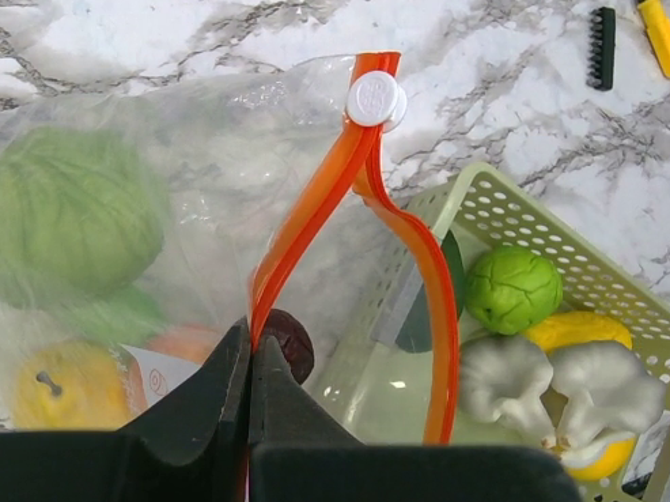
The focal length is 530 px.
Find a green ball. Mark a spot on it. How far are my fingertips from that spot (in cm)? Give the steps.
Where the fingertips would meet: pixel (249, 348), depth ≈ 14.9 cm
Green ball: pixel (511, 285), depth ≈ 39.6 cm
Forward = object depth − fingertip depth = 39.6 − 14.9 = 24.7 cm
Right of the fingertips ≈ 18.5 cm
Down from the fingertips ≈ -1.6 cm
Total distance = √(forward² + right² + down²) = √(24.7² + 18.5² + (-1.6)²) = 30.9 cm
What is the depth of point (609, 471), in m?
0.43
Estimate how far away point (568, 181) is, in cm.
49.2
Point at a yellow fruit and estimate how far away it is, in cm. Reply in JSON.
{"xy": [572, 328], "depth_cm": 43.6}
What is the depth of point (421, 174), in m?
0.44
